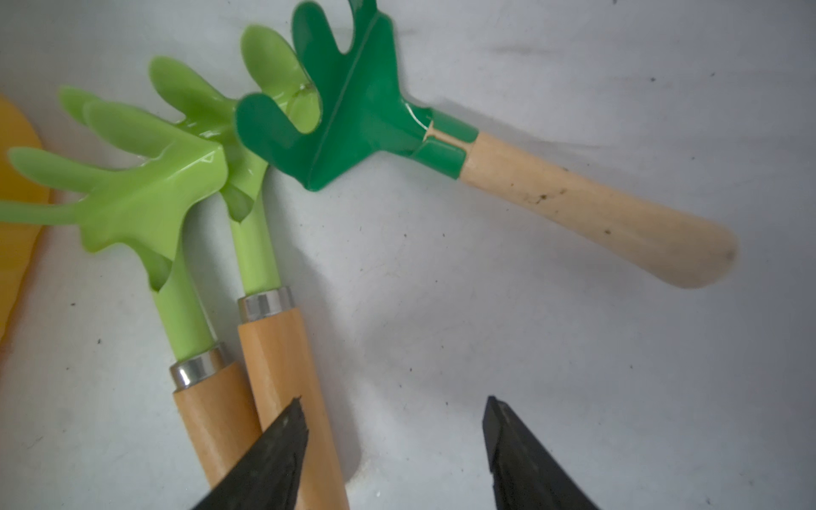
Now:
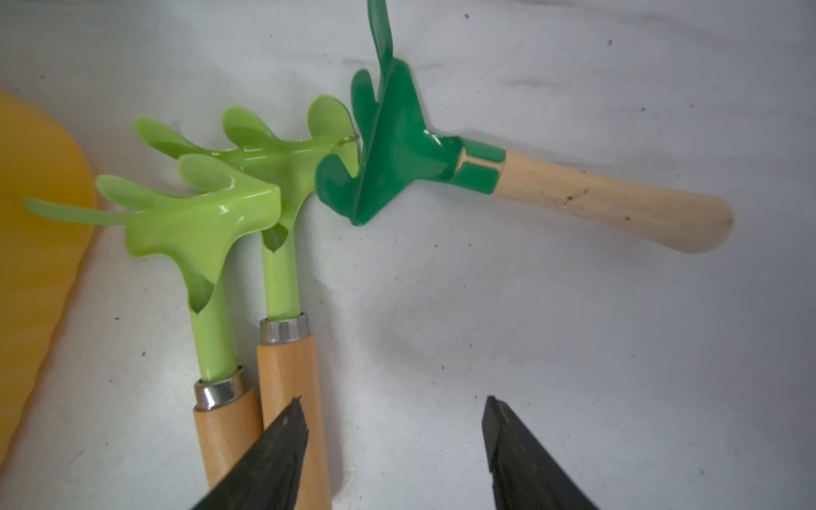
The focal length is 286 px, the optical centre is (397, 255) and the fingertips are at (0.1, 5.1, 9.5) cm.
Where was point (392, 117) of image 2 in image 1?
[366, 78]
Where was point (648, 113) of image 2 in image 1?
[656, 84]
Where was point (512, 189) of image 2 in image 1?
[480, 176]
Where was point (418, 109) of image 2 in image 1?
[395, 72]
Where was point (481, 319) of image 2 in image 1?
[454, 318]
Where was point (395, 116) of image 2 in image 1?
[369, 78]
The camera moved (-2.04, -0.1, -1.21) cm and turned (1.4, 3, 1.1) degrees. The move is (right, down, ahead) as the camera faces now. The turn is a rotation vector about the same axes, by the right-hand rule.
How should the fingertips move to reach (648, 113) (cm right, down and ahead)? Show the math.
Same point in image 1: (656, 84)
Lens distortion: small
Corrected for the turn = (656, 84) rotated by (-1.4, -3, -1.1) degrees = (624, 96)
Shift in x = 624 - 648 = -24 px
Pixels from centre = 624 - 397 = 227 px
Depth = (focal length * move right - pixels from centre * move ahead) / shift = (286 * (-2.04) - 227 * (-1.21)) / (-24) = (-583.44 - (-274.67)) / (-24) = -308.77 / (-24) = 12.9 cm
Right of the camera ~ 11.4 cm
Down from the camera ~ -5.9 cm
Offset = (right, down, depth) - fingertips = (11.4, -5.9, 12.9) - (0.1, 5.1, 9.5) = (11.3, -11.0, 3.4) cm
Between the fingers? no
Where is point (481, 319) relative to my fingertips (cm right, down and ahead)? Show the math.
Same point in image 1: (454, 318)
Lens distortion: small
Corrected for the turn = (454, 318) rotated by (-1.4, -3, -1.1) degrees = (440, 324)
Shift in x = 440 - 481 = -41 px
Pixels from centre = 440 - 397 = 43 px
Depth = (focal length * move right - pixels from centre * move ahead) / shift = (286 * (-2.04) - 43 * (-1.21)) / (-41) = (-583.44 - (-52.03)) / (-41) = -531.41 / (-41) = 13.0 cm
Right of the camera ~ 3.8 cm
Down from the camera ~ 2.7 cm
Offset = (right, down, depth) - fingertips = (3.8, 2.7, 13.0) - (0.1, 5.1, 9.5) = (3.7, -2.4, 3.5) cm
Between the fingers? no
